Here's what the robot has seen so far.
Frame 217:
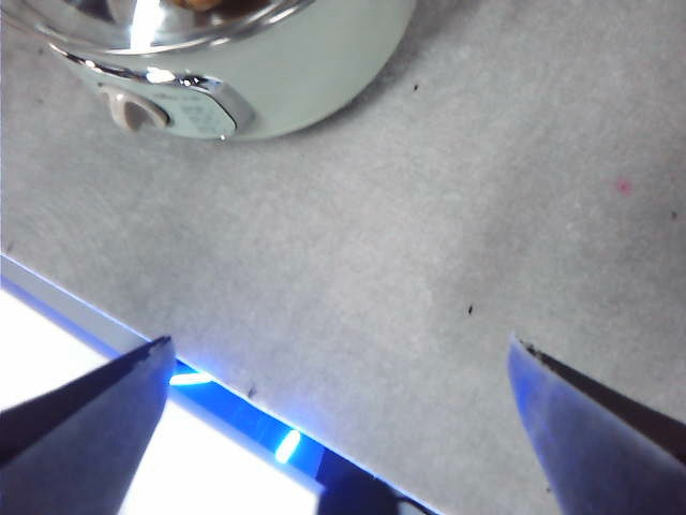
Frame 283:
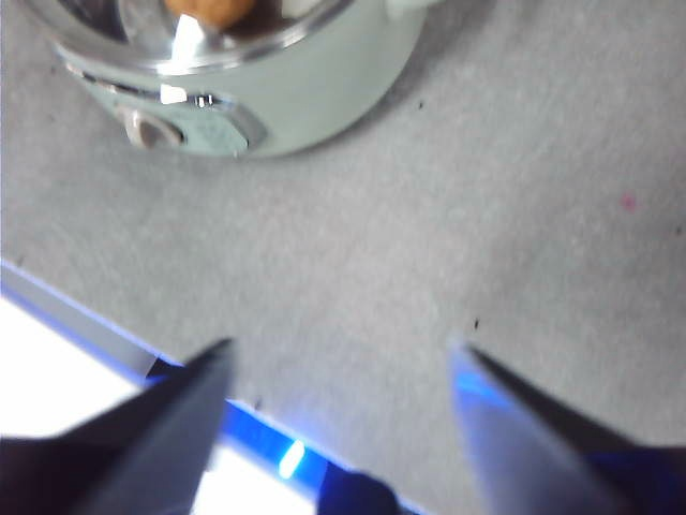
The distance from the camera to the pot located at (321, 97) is twenty-nine centimetres.
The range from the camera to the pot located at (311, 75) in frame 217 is twenty-eight centimetres.
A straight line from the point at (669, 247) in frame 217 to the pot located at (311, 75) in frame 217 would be twenty-six centimetres long.
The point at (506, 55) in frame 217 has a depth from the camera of thirty-five centimetres.
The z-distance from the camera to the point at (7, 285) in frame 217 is thirty-seven centimetres.
